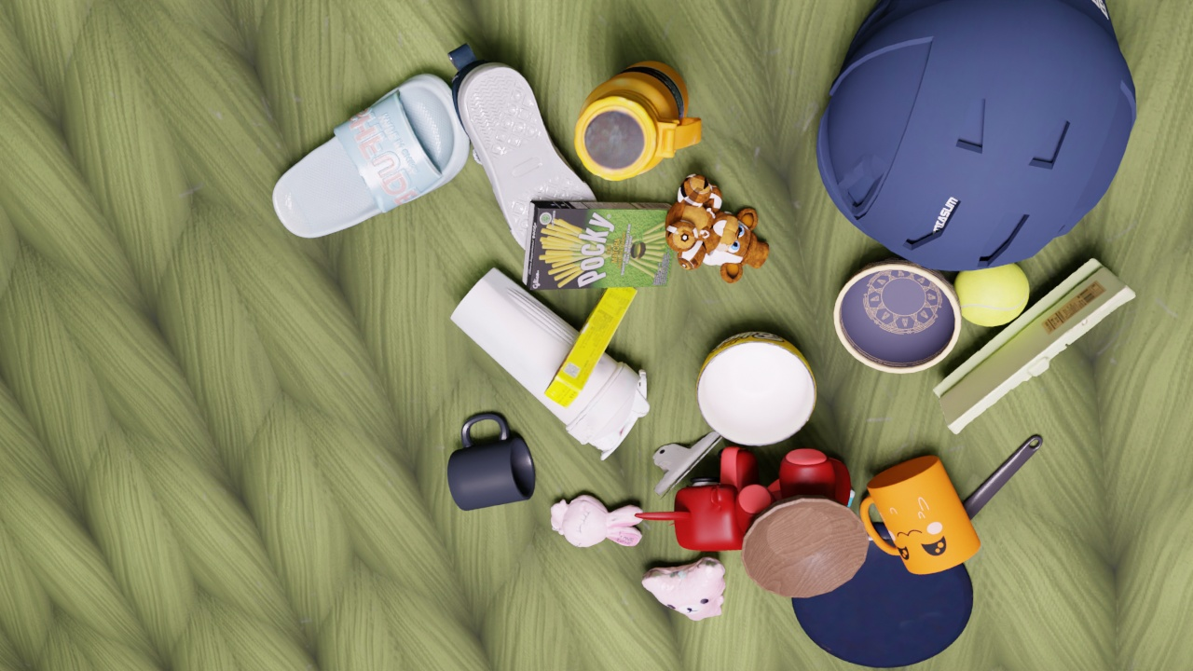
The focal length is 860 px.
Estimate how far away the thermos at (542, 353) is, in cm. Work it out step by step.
Edge pixels: (462, 298), (635, 423)
Physical size across the view ≈ 22.4 cm
Size in pixels = √((635 - 462)² + (423 - 298)²) = 213 px
Depth = focal length · physical size / size in pixels = 860 · 22.4 / 213 = 90.4 cm
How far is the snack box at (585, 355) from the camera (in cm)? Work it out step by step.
Edge pixels: (626, 286), (557, 404)
Physical size across the view ≈ 13.5 cm
Size in pixels = √((626 - 557)² + (404 - 286)²) = 137 px
Depth = focal length · physical size / size in pixels = 860 · 13.5 / 137 = 84.7 cm
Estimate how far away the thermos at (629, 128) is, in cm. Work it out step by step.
Edge pixels: (576, 152), (687, 90)
Physical size across the view ≈ 10.6 cm
Size in pixels = √((687 - 576)² + (152 - 90)²) = 127 px
Depth = focal length · physical size / size in pixels = 860 · 10.6 / 127 = 71.8 cm
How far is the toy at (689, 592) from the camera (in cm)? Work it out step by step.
Edge pixels: (641, 583), (725, 583)
Physical size across the view ≈ 9.8 cm
Size in pixels = 725 - 641 = 84 px
Depth = focal length · physical size / size in pixels = 860 · 9.8 / 84 = 100.3 cm
